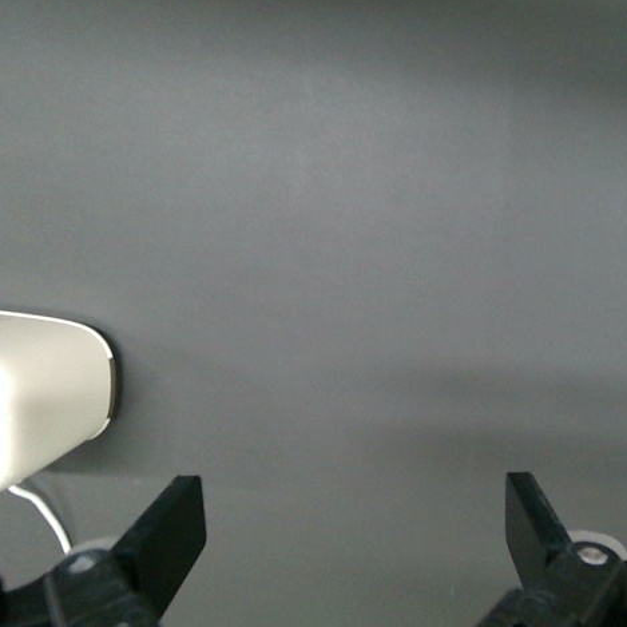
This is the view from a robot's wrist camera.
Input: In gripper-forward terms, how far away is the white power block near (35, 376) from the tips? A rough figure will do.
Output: 28cm.
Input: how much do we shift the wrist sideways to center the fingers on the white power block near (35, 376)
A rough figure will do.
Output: 30cm left.
